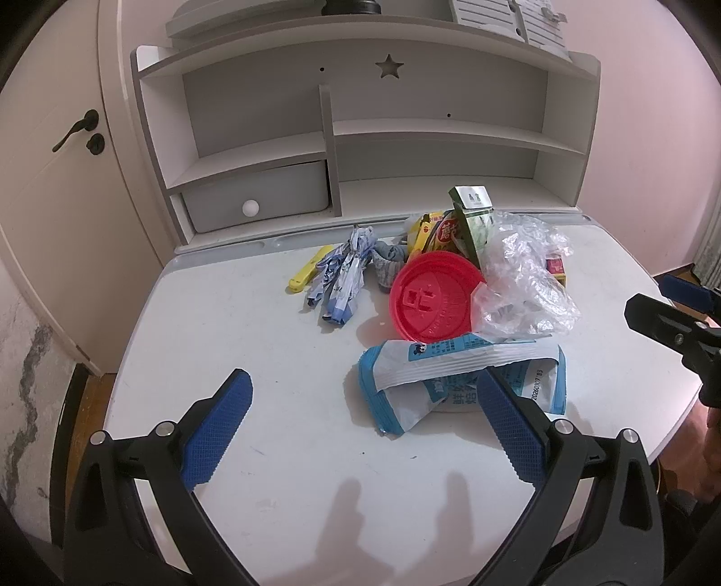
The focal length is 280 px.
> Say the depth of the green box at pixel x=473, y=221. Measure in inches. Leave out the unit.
10.1
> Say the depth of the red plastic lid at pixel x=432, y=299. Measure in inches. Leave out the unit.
9.0
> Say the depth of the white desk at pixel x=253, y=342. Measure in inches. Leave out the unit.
9.7
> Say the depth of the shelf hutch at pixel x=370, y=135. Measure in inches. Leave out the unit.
12.7
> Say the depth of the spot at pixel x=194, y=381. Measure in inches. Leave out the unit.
8.4
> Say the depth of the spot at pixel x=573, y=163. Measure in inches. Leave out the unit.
15.6
